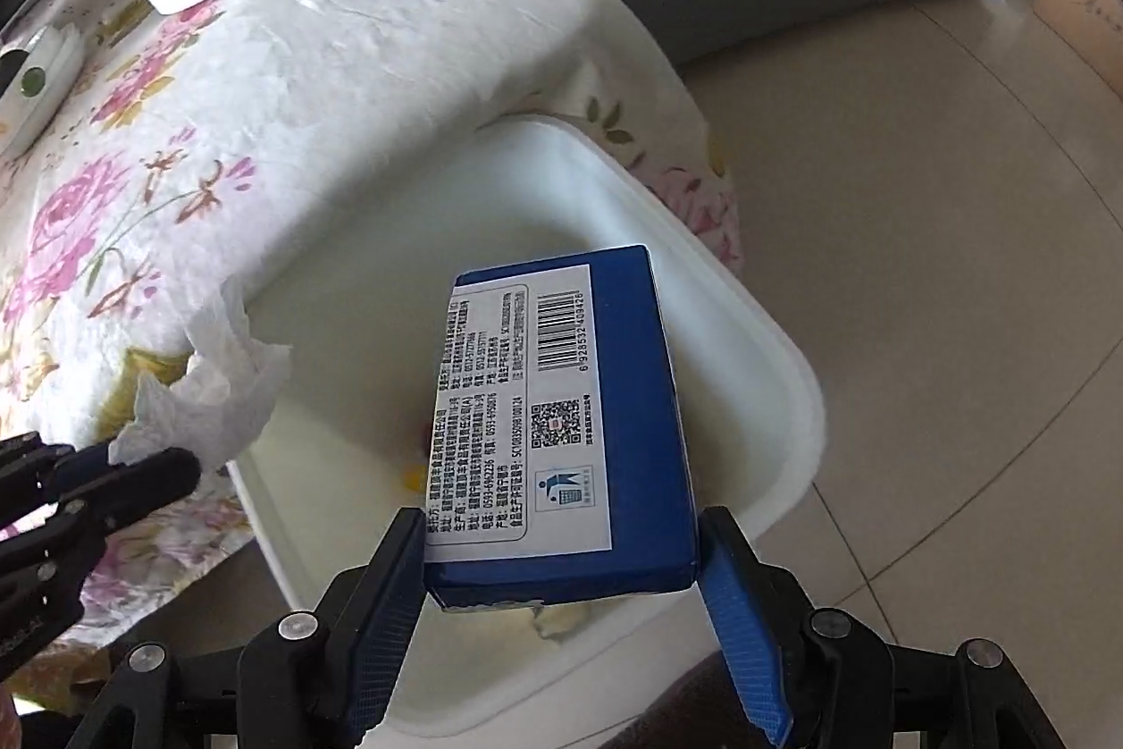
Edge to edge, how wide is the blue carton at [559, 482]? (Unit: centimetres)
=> Roughly 5.6 centimetres.
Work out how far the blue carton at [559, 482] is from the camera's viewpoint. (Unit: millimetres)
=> Approximately 112 millimetres.
